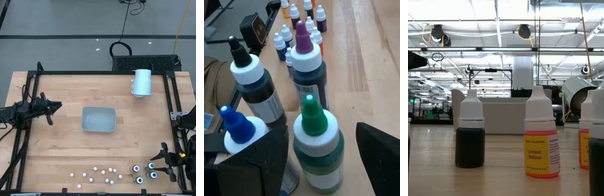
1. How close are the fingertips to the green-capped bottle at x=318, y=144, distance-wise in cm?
1.1 centimeters.
